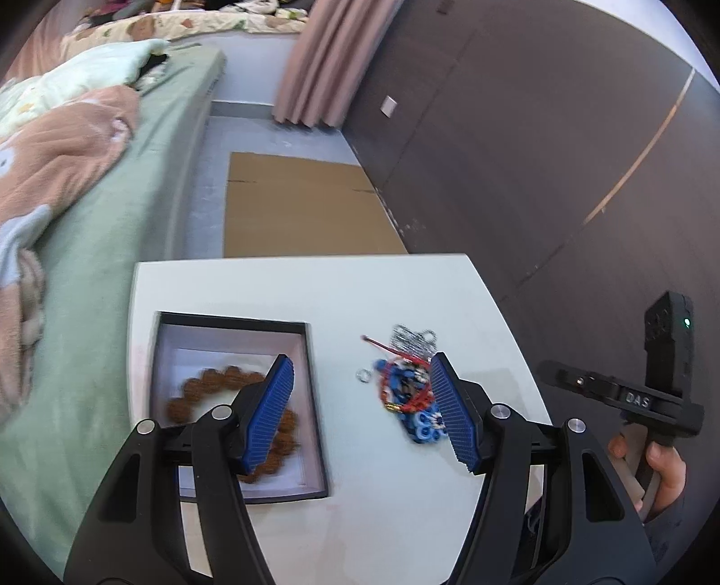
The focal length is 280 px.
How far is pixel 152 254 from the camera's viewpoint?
290mm

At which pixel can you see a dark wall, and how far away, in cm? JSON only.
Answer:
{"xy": [540, 135], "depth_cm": 56.0}

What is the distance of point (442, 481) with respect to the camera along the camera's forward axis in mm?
204

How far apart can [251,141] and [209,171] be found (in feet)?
1.20

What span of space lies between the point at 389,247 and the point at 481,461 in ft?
3.43

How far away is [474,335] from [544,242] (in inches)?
18.88

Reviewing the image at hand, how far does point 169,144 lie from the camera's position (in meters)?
0.35

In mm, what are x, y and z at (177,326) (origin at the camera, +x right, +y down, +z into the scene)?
(-122, 26, 156)

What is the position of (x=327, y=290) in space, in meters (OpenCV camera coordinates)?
(-0.033, 0.002, 0.284)

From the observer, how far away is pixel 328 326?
26.1cm

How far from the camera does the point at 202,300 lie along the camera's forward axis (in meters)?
0.22

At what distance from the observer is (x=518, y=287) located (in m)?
0.69

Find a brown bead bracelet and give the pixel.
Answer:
[203, 389]

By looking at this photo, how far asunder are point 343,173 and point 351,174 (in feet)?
0.13

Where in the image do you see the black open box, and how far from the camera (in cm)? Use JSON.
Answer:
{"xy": [232, 341], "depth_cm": 18.6}

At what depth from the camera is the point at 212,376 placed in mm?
174

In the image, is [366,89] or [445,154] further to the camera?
[366,89]

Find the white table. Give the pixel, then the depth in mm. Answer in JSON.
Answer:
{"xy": [315, 288], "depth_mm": 280}

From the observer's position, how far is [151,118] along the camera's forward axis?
346 millimetres

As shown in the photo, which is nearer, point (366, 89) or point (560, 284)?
point (560, 284)

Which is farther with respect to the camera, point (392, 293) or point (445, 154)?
point (445, 154)
